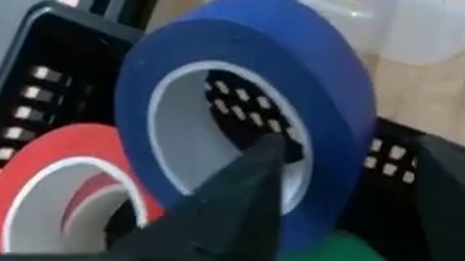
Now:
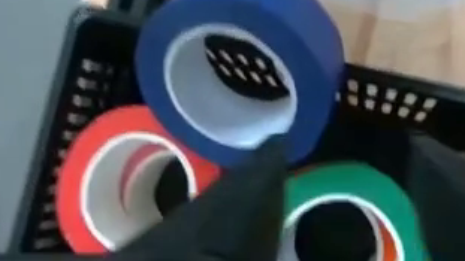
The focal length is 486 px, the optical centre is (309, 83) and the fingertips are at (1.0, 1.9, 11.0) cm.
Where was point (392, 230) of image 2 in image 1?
out of view
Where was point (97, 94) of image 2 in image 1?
[51, 109]
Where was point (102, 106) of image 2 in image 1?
[53, 123]
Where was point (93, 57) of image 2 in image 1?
[53, 66]
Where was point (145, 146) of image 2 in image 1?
[100, 177]
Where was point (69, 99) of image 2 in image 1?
[12, 109]
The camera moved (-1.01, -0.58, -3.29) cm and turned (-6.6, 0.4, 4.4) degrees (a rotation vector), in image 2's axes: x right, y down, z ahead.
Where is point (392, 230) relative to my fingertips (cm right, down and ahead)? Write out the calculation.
Match in image 1: out of view, so can't triangulate
Depth by eye ≈ 15.6 cm
Right of the camera = (x − centre x) × depth ÷ focal length = (392 − 309) × 15.6 ÷ 486 = 2.7 cm
Down from the camera = (y − centre y) × depth ÷ focal length = (230 − 83) × 15.6 ÷ 486 = 4.7 cm
Offset = (right, down, depth) − fingertips = (2.7, 4.7, 15.6) − (1.0, 1.9, 11.0) = (1.7, 2.8, 4.6) cm
Between the fingers? no
